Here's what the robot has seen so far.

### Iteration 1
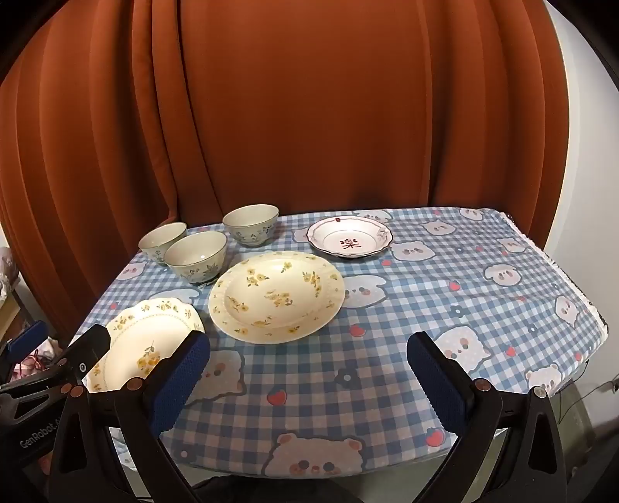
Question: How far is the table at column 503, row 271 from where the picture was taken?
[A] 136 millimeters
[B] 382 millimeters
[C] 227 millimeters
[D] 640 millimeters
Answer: B


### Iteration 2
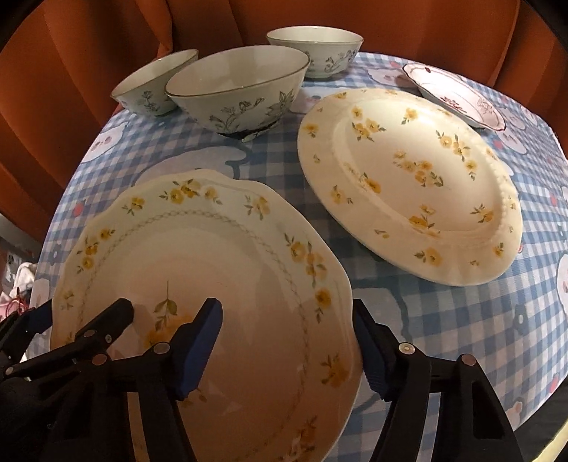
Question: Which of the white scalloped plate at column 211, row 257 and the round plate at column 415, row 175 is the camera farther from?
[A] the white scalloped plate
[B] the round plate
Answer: B

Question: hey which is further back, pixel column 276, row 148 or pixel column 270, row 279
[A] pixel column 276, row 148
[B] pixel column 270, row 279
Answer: A

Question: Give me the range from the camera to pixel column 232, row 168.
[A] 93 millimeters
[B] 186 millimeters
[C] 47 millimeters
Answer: B

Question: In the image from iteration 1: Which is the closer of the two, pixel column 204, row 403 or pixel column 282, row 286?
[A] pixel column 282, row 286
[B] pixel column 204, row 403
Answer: B

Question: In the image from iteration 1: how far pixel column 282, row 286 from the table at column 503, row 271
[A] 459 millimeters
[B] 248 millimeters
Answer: A


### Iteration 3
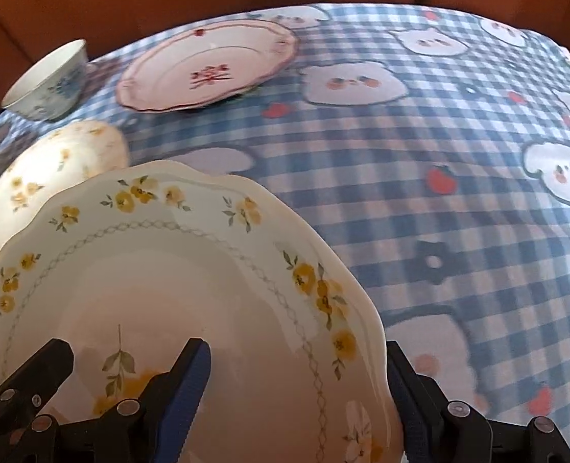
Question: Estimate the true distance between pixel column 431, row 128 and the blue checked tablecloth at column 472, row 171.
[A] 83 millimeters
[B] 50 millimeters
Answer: B

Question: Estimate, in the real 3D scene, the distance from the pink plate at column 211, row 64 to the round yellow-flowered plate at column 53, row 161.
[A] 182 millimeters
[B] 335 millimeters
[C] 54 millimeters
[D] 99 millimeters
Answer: A

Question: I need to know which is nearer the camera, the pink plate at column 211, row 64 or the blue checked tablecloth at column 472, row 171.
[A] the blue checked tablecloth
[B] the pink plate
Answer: A

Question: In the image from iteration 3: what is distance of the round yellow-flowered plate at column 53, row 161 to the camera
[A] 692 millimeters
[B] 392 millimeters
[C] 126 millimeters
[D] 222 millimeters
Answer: D

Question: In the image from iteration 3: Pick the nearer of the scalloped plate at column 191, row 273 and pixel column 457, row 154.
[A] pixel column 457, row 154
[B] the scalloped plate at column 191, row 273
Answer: B


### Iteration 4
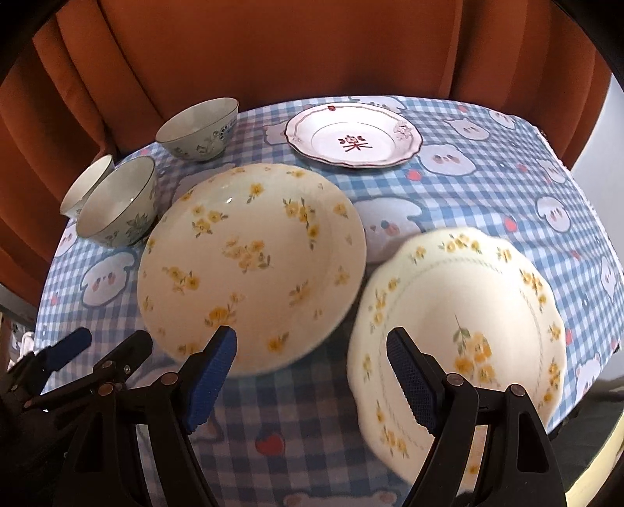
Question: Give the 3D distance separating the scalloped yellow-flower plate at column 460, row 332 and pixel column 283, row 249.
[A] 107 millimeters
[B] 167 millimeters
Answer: B


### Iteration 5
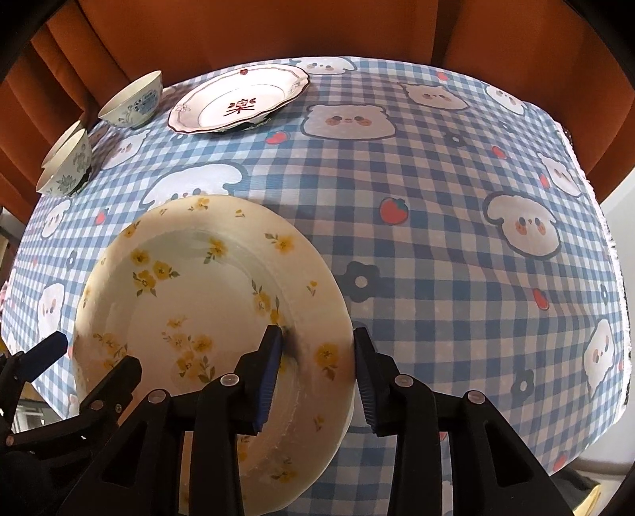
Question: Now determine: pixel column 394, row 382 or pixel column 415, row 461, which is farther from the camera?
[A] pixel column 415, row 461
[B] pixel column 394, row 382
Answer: B

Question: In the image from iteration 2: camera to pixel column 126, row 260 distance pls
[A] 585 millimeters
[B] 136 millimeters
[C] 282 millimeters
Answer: B


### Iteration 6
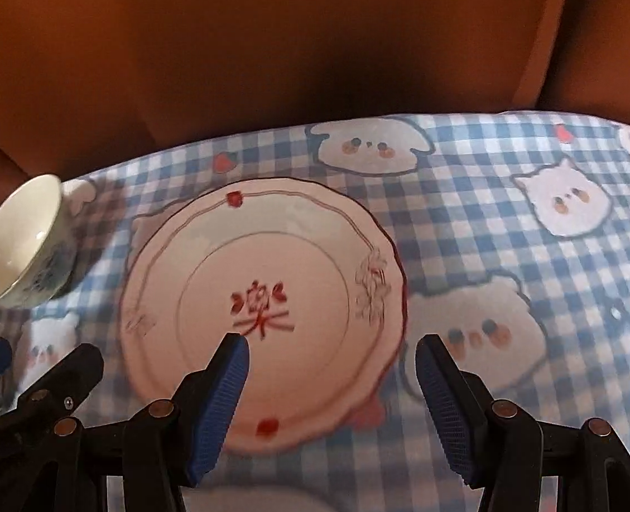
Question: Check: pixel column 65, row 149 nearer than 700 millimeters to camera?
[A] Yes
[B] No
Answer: A

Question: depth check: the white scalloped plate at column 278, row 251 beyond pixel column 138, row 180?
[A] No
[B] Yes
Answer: A

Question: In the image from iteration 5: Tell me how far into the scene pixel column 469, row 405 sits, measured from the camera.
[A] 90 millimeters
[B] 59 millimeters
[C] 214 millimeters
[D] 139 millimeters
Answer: B

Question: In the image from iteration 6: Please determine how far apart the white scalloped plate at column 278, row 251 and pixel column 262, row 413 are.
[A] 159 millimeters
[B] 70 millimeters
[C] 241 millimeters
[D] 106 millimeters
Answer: D

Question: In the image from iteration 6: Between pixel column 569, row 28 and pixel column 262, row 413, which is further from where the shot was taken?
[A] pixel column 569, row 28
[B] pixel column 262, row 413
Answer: A

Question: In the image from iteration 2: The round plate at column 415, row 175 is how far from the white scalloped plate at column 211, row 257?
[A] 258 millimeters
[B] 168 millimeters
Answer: B

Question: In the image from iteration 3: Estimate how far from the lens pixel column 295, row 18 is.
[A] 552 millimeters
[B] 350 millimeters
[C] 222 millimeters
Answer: B

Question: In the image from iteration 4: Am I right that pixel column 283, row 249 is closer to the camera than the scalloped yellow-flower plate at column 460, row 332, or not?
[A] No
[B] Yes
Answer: A

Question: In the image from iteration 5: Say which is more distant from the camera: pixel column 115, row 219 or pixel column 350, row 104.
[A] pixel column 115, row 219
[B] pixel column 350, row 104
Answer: B

